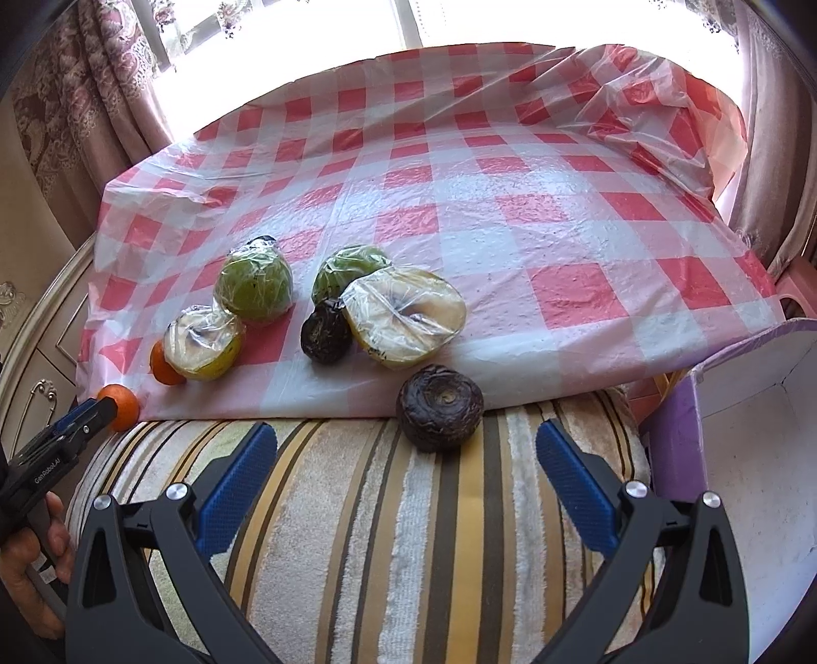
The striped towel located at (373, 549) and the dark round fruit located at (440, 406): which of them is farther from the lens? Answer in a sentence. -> In terms of distance to the camera, between the striped towel located at (373, 549) and the dark round fruit located at (440, 406) the larger belongs to the dark round fruit.
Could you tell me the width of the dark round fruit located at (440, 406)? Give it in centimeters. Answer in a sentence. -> Width-wise, the dark round fruit located at (440, 406) comes in at 4.1 centimeters.
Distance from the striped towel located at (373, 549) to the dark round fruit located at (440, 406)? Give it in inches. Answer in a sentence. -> The Euclidean distance from the dark round fruit located at (440, 406) to the striped towel located at (373, 549) measures 2.7 inches.
